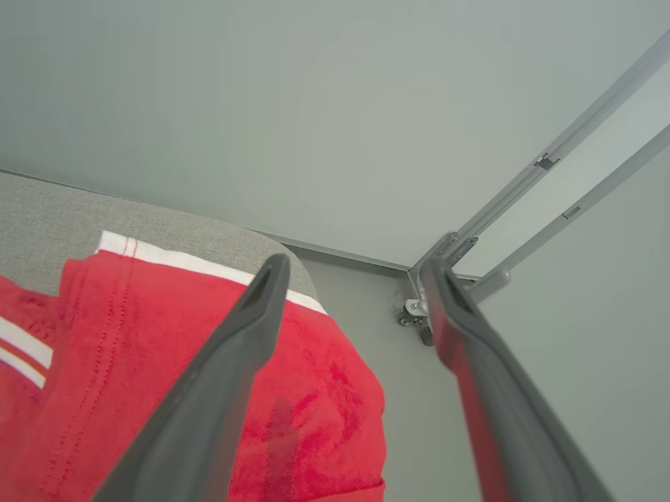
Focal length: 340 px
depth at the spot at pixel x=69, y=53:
47.8 centimeters
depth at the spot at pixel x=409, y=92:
58.4 centimeters
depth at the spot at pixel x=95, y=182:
61.2 centimeters
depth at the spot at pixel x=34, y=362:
15.8 centimeters
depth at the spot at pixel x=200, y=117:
56.5 centimeters
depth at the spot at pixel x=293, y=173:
66.1 centimeters
